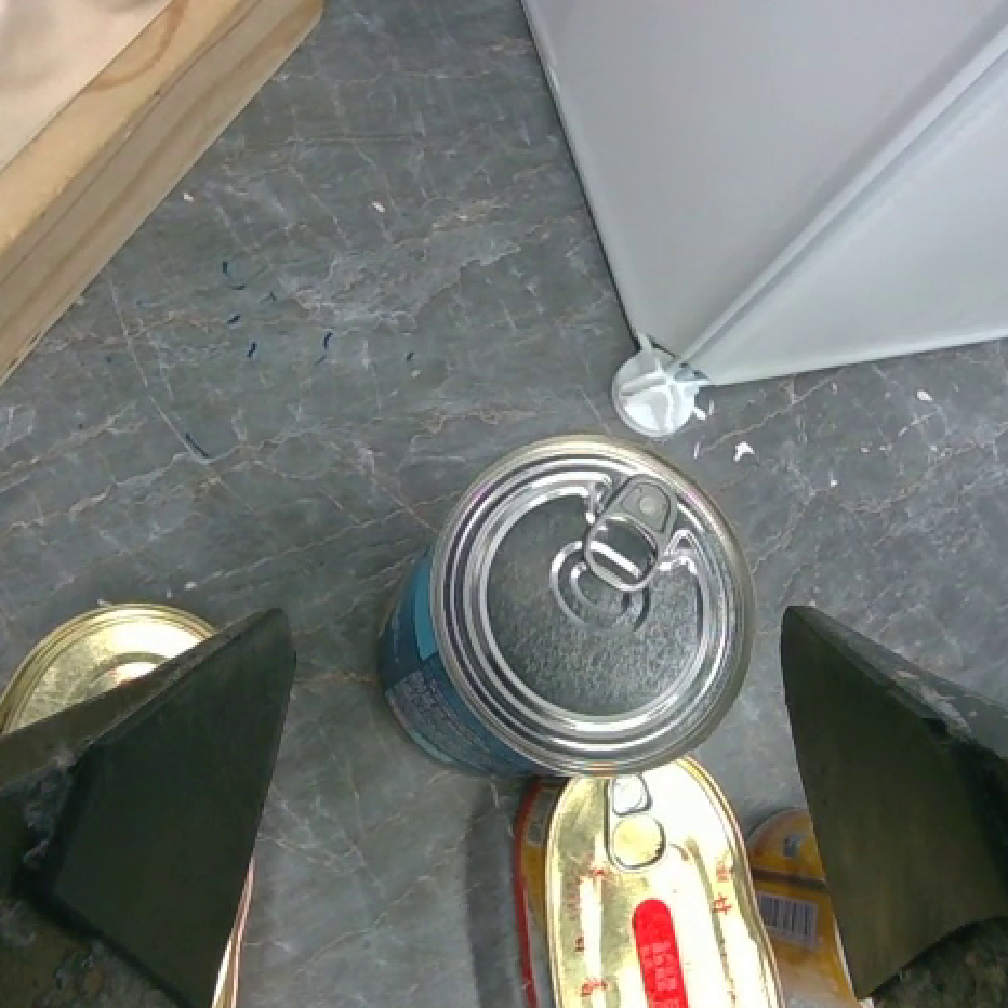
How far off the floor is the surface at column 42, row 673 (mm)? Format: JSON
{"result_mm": 43}
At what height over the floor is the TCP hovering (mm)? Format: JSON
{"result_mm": 159}
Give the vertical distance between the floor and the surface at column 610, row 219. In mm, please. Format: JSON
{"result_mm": 17}
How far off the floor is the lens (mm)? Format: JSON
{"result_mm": 301}
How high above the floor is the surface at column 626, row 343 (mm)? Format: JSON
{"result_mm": 0}
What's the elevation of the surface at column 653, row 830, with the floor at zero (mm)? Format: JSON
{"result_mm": 40}
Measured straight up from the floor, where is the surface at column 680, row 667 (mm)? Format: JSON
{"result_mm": 106}
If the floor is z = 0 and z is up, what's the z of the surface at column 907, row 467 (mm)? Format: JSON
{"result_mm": 0}
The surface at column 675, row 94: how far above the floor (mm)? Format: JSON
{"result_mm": 83}
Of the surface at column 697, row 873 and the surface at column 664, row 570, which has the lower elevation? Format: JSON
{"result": "surface at column 697, row 873"}
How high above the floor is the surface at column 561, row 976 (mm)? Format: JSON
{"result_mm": 41}
